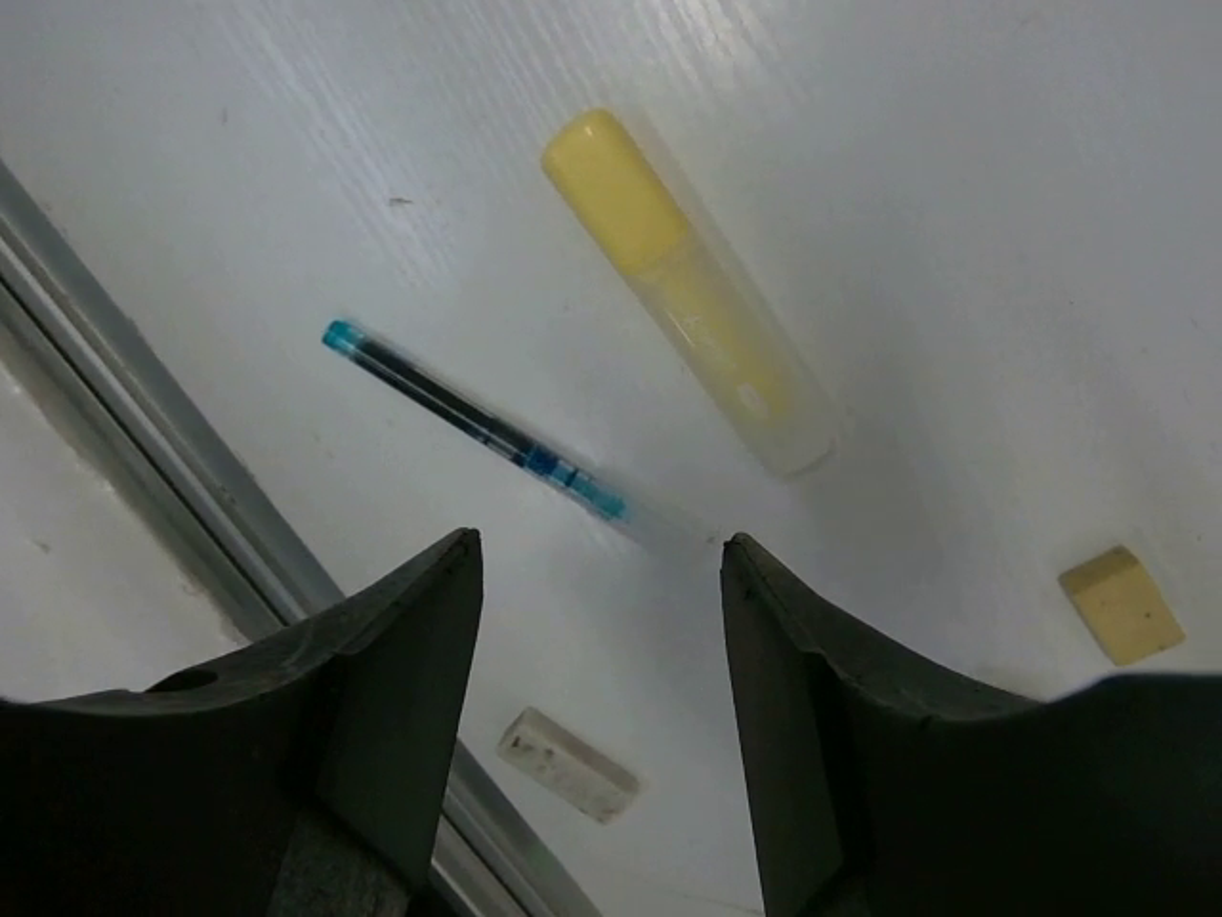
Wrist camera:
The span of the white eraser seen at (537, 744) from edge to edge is 2 cm.
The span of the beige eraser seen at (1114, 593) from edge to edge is 2 cm.
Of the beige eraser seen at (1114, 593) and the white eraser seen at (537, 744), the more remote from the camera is the white eraser.
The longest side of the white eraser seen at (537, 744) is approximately 6 cm.
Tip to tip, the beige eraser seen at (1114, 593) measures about 3 cm.
